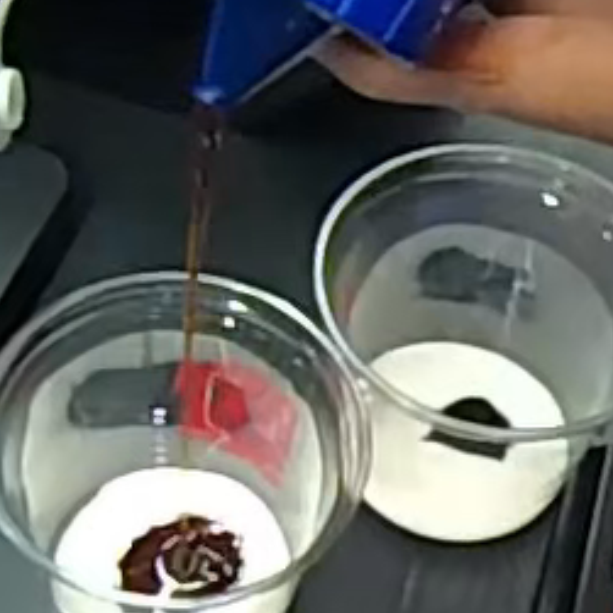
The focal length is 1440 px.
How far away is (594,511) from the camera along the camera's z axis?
0.458 metres

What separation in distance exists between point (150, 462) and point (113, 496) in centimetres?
1.6

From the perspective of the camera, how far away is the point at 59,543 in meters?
0.414

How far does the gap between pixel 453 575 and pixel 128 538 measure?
9.7 centimetres

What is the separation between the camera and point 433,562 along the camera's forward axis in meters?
0.430

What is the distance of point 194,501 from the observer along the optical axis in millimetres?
427

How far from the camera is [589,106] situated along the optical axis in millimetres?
268

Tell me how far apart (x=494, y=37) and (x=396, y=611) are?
20.1 centimetres

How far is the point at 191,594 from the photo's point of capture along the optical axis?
0.409m

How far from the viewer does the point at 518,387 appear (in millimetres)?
460

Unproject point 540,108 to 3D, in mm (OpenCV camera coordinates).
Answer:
(43, -37, 274)

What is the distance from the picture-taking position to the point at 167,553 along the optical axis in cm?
41.5

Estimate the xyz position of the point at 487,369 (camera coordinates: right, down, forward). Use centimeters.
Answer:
(5.7, 2.0, 46.4)

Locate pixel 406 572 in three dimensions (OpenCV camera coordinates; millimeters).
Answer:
(29, 79, 428)

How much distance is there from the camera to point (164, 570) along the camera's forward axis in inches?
16.21
